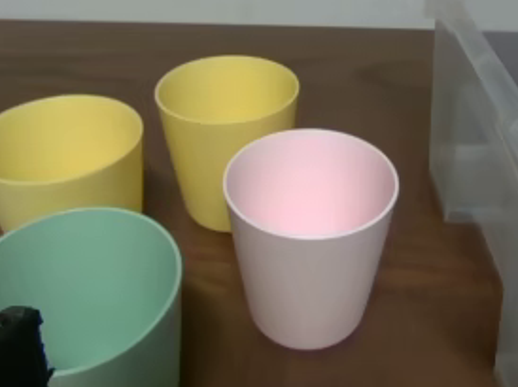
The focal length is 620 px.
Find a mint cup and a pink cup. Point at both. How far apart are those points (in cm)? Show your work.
Mint cup: pixel (87, 267), depth ≈ 25.3 cm
Pink cup: pixel (310, 176), depth ≈ 30.4 cm
Offset across the image ≈ 9.7 cm
Depth offset = 30.4 − 25.3 = 5.1 cm
Distance = √(offset across the image² + depth offset²) = √(9.7² + 5.1²) = 11.0 cm
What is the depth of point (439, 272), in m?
0.33
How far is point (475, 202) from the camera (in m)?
0.36
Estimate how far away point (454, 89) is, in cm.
33.2
